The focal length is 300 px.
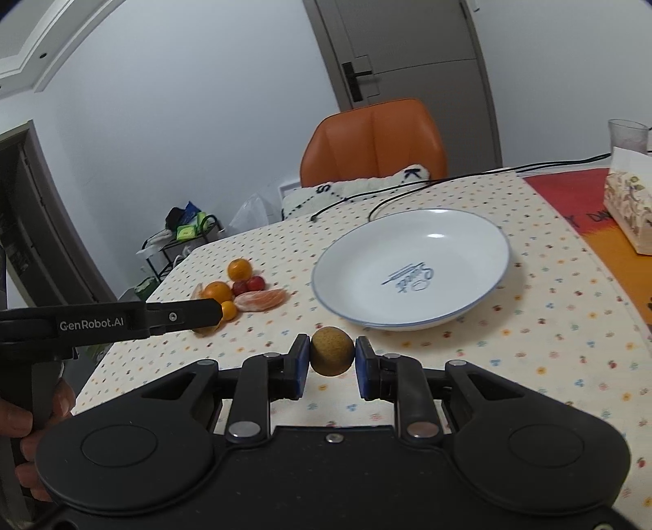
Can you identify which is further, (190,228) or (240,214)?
(190,228)

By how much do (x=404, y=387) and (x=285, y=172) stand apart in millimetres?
1819

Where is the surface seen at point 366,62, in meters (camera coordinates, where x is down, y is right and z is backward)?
(-1.109, 0.169, -1.355)

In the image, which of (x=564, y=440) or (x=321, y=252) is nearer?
(x=564, y=440)

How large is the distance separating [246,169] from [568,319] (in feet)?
6.091

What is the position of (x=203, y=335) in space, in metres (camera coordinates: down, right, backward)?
(0.083, -0.166, -0.353)

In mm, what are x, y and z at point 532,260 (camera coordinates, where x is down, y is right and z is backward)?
(-10, 215, -282)

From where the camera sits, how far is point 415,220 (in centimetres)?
37.2

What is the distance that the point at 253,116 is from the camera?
158.3 centimetres

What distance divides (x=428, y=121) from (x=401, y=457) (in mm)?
847

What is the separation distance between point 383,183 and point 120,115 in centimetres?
202.2

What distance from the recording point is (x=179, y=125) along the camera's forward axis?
63.83 inches

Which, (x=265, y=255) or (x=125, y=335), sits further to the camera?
(x=265, y=255)

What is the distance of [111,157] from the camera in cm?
174.4

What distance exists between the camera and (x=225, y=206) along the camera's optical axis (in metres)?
1.911

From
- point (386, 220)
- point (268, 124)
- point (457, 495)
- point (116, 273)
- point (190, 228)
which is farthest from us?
point (116, 273)

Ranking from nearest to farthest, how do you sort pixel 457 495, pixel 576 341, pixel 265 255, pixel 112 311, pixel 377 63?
pixel 457 495, pixel 112 311, pixel 576 341, pixel 265 255, pixel 377 63

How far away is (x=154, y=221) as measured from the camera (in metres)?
2.013

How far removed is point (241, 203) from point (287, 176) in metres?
0.367

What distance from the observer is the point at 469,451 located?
47 millimetres

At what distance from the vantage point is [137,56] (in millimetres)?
1337

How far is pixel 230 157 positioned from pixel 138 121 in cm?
79.1

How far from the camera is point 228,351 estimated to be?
0.314 metres
